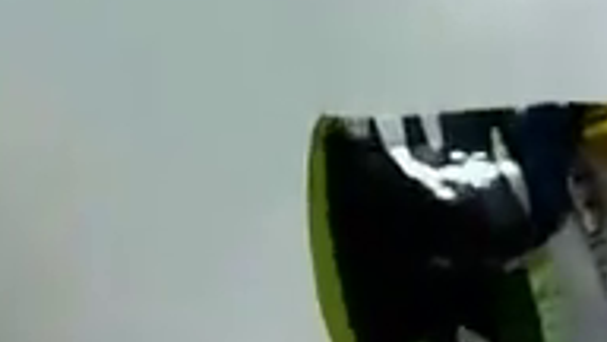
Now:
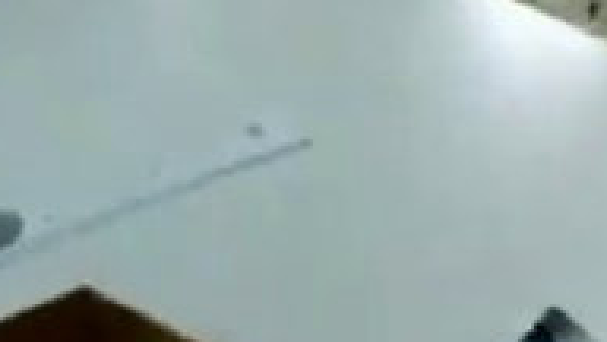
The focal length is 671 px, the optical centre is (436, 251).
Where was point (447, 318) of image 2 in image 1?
hidden
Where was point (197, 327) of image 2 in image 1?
[13, 147]
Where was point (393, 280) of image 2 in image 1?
[299, 107]
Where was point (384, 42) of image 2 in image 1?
out of view
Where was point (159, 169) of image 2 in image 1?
out of view
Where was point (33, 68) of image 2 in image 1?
out of view
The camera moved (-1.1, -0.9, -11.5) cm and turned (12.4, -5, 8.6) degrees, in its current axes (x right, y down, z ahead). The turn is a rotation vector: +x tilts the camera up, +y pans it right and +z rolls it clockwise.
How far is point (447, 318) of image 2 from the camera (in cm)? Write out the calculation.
Same point in image 1: hidden, so can't triangulate
Depth: about 37.3 cm
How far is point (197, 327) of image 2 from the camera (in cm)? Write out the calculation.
Same point in image 1: (13, 147)
Lens distortion: too large to triangulate
Depth: about 33.9 cm
